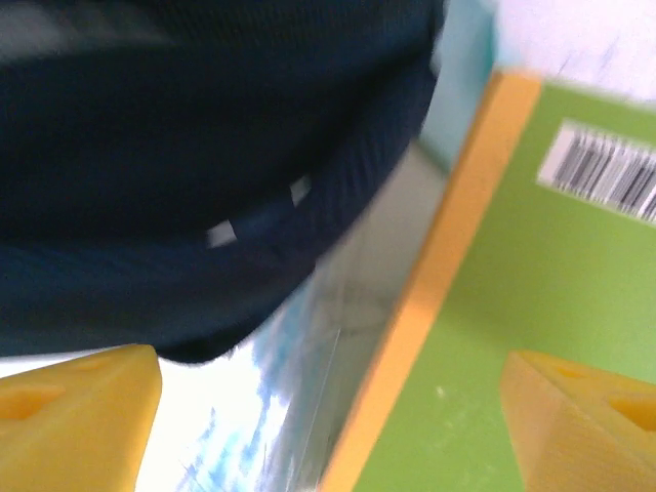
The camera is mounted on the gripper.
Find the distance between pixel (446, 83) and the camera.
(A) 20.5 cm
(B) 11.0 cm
(A) 20.5 cm
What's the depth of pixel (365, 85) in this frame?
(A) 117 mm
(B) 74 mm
(A) 117 mm
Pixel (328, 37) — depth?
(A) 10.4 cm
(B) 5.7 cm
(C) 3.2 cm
(A) 10.4 cm
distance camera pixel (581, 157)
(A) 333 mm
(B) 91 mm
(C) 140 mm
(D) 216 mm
(B) 91 mm
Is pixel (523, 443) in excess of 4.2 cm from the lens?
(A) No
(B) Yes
(B) Yes
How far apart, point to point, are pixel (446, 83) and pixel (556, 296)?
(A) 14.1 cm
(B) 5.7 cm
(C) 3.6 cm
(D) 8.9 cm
(A) 14.1 cm
